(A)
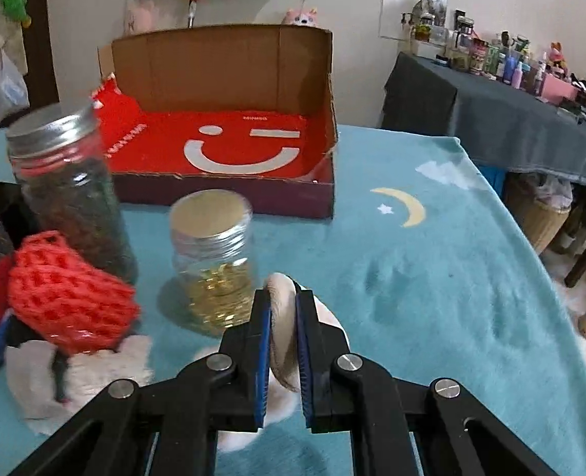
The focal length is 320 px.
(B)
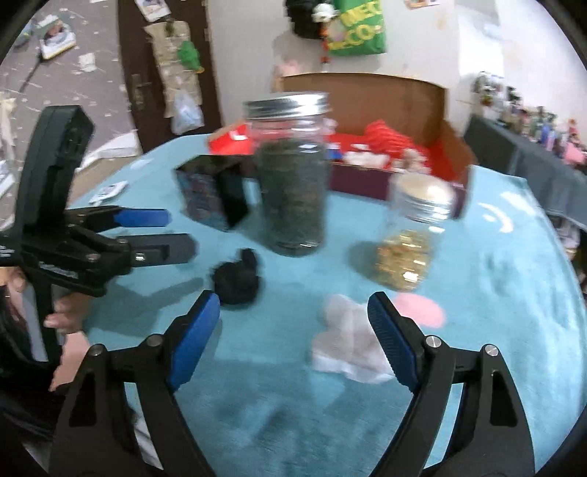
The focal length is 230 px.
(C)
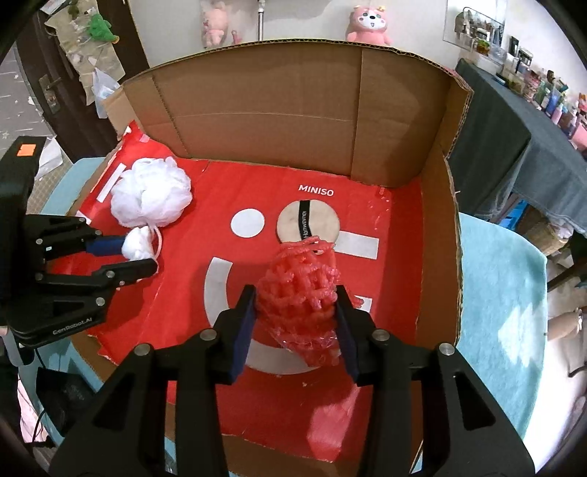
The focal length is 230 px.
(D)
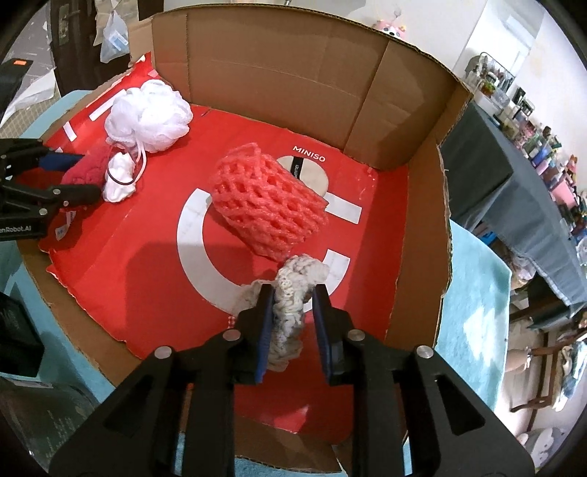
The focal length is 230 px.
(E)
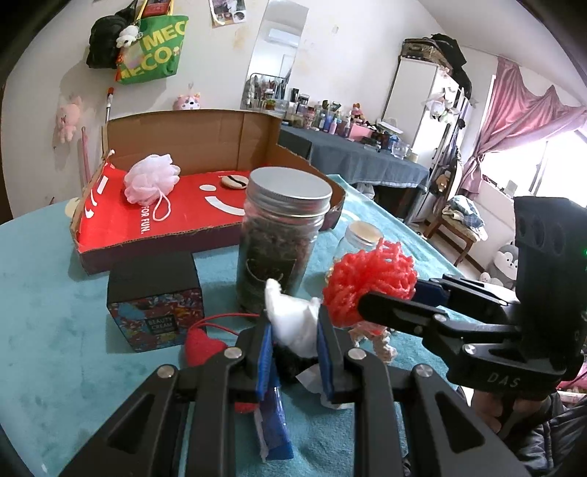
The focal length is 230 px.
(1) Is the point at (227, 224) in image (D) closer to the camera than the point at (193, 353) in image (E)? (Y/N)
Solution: N
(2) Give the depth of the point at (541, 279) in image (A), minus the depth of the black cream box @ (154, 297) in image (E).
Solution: 10cm
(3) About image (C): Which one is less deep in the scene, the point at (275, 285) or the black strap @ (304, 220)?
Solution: the point at (275, 285)
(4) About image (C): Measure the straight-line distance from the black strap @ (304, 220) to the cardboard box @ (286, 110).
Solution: 10cm
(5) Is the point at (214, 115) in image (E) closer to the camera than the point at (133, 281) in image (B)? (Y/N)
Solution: N
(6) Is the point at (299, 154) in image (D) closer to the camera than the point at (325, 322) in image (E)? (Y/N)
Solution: N
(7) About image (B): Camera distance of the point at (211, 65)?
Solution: 137cm
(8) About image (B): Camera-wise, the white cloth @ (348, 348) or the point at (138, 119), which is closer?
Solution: the white cloth @ (348, 348)
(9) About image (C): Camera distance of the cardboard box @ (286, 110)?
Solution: 18cm
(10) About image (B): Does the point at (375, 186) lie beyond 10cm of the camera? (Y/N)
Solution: Y
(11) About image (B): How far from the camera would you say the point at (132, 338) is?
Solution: 13cm
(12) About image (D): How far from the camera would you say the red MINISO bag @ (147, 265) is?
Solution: 14cm
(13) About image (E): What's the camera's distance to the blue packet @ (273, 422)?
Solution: 12cm
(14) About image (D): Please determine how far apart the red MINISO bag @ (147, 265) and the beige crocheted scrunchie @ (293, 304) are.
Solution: 11cm
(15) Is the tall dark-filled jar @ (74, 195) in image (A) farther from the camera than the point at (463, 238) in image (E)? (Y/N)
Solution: N
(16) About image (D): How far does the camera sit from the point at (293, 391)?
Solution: 12cm
